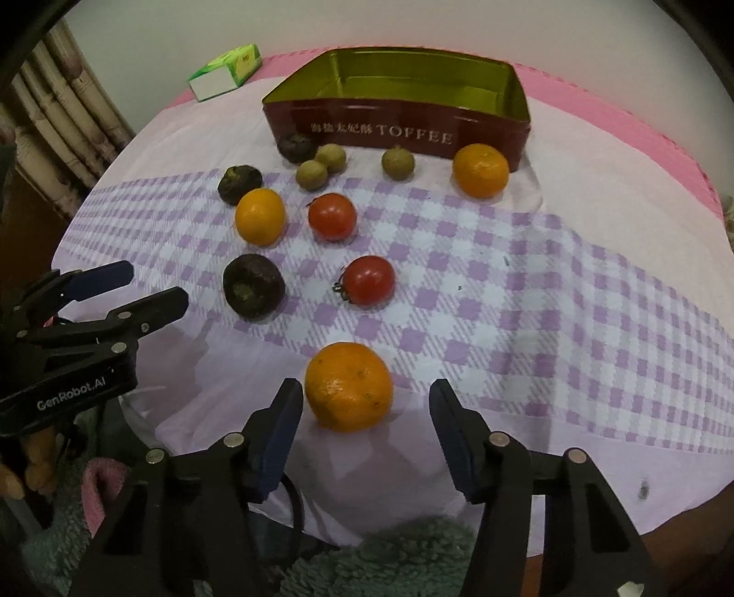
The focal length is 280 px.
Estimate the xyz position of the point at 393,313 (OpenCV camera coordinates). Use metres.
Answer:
(0.017, 0.001, 0.160)

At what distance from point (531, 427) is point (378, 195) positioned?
177mm

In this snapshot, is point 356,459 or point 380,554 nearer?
point 380,554

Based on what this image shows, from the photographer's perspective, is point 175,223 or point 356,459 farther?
point 175,223

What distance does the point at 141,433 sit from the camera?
0.143 m

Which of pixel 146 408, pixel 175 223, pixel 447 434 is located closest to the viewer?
pixel 447 434

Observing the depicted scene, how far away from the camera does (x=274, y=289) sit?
0.508 feet

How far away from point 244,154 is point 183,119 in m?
0.280

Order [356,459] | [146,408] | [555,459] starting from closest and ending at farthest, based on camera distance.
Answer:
1. [555,459]
2. [356,459]
3. [146,408]

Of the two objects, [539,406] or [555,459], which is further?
[539,406]

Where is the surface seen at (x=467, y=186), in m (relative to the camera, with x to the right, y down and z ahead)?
(0.072, -0.087, 0.173)

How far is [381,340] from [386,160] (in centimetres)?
12.8

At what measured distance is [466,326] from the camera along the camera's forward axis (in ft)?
0.495

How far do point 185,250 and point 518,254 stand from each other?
256mm

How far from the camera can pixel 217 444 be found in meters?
0.071

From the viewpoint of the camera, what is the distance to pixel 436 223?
178 millimetres

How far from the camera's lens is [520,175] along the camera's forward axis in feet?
0.609

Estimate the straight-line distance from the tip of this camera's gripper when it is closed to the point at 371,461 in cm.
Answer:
4.1

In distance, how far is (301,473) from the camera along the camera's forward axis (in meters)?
0.132

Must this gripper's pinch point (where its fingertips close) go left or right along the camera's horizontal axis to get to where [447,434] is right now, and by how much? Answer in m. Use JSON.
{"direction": "right", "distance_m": 0.028}

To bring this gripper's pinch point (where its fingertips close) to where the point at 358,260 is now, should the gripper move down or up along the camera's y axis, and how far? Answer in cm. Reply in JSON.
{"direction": "up", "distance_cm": 6.4}

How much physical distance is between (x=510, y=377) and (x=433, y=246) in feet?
0.301

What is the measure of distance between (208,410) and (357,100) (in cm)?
24.3

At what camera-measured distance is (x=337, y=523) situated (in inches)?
4.69

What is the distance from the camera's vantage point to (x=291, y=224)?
0.633ft

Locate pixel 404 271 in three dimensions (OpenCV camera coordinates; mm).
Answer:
(24, -25, 168)

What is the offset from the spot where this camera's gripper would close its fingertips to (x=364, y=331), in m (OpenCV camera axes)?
(-0.001, -0.026, 0.028)
